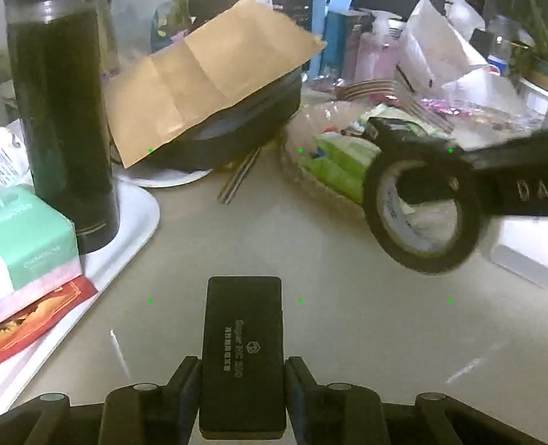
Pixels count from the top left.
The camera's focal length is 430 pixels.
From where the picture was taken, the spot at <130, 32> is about 53.1 cm away.
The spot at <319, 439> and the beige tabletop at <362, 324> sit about 20.3 cm from each other.
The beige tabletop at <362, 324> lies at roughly 29.4 cm from the camera.
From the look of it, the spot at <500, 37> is 99.2 cm from the camera.
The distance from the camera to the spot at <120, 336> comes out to 26.4 cm.
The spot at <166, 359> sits 25.5 cm from the camera.
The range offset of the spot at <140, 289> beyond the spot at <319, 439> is 20.2 cm.
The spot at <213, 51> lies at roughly 38.0 cm from the camera.
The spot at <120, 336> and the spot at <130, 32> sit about 44.9 cm from each other.
